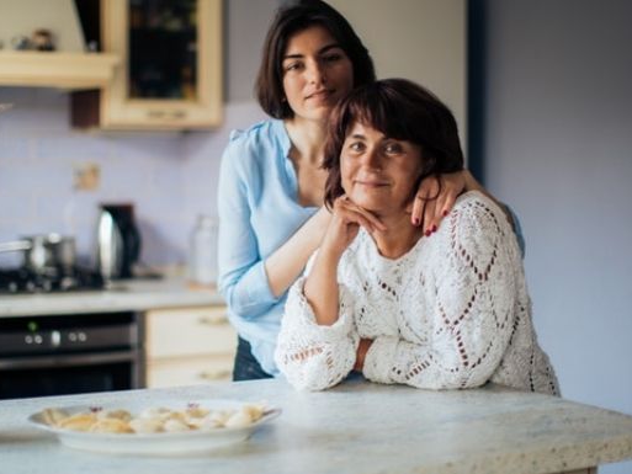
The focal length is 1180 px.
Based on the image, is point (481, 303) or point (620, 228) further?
point (620, 228)

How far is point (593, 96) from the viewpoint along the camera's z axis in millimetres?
3533

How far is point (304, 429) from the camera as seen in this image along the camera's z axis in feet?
6.04

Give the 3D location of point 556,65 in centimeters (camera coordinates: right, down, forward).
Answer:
(75, -53, 371)

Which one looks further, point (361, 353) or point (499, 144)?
point (499, 144)

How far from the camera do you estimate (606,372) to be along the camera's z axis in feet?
11.5

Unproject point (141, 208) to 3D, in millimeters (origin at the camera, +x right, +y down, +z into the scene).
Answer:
(-697, -113, 4694)

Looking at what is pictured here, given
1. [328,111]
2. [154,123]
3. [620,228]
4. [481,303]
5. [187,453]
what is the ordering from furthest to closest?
[154,123] → [620,228] → [328,111] → [481,303] → [187,453]

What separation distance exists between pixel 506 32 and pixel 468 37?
0.72 feet

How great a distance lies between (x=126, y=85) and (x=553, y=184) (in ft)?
5.14

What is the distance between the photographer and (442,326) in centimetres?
209

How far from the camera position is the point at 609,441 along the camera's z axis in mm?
1814

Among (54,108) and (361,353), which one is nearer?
(361,353)

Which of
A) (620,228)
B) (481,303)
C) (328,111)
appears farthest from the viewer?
(620,228)

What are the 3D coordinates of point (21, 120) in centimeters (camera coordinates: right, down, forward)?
(-112, -44, 445)

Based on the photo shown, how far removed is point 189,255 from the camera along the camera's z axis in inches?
183

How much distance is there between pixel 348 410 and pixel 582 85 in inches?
75.6

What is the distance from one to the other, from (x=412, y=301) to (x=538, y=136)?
5.70 feet

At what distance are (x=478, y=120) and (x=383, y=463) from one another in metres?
2.65

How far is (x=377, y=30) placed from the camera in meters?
3.91

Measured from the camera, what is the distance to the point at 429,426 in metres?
1.86

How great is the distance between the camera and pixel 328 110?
263 centimetres

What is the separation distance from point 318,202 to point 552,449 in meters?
1.14
